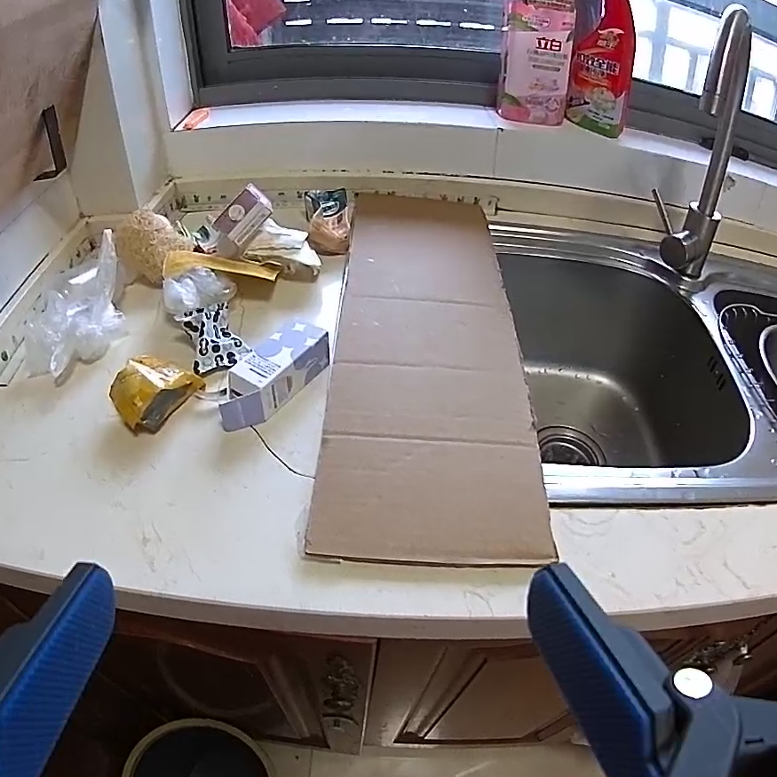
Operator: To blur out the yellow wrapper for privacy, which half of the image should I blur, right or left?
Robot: left
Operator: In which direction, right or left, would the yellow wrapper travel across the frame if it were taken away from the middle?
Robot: left
